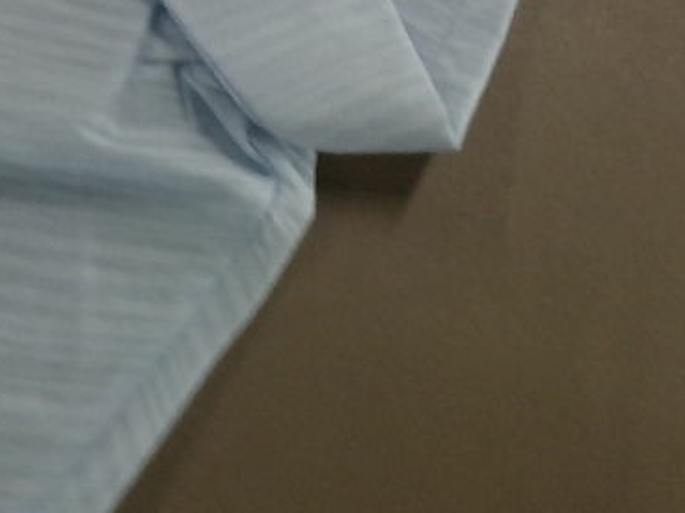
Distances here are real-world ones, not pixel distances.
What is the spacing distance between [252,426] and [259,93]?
7.5 centimetres

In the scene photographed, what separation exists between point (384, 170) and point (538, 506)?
0.089 metres

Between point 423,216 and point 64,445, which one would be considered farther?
point 423,216

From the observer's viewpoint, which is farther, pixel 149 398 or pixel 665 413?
pixel 665 413

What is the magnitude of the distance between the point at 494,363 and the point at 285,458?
0.178 feet

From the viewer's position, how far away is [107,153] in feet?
0.629

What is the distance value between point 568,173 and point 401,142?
0.166 ft

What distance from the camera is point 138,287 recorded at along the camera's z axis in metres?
0.193

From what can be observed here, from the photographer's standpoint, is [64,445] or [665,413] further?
[665,413]

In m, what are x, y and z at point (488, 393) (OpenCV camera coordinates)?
(0.035, 0.033, 0.205)

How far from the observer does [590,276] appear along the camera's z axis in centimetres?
21.4

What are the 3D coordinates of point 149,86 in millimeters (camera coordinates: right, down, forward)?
(-43, -38, 196)

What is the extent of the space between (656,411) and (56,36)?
0.551 feet

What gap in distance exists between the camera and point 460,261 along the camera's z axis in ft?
0.685

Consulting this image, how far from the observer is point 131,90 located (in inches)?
7.68

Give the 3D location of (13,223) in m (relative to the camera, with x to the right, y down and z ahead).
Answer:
(-0.070, -0.007, 0.189)

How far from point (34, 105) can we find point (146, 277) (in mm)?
44

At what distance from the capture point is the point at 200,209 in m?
0.194

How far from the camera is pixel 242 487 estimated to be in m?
0.192

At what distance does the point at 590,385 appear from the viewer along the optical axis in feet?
0.690

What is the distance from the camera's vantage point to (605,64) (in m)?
0.224
